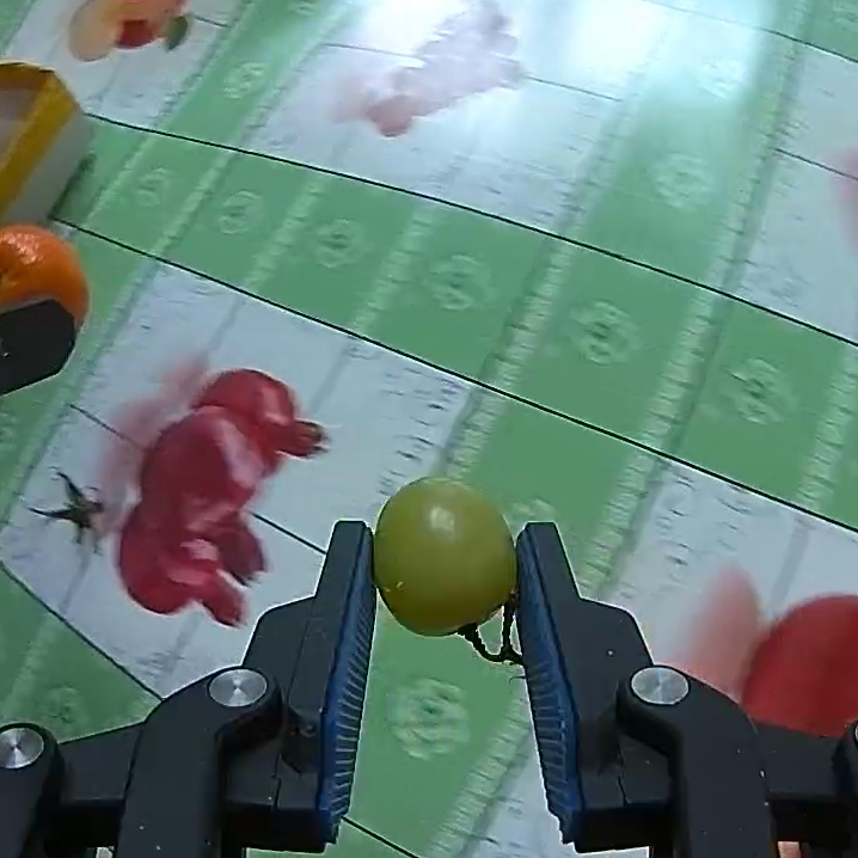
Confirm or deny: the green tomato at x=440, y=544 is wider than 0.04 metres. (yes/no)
No.
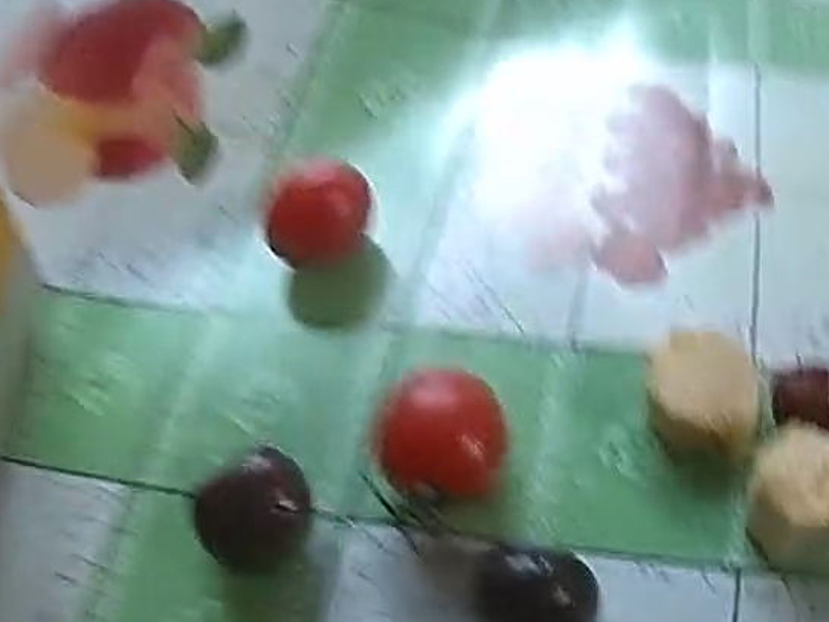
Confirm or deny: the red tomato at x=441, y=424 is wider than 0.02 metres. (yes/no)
Yes.
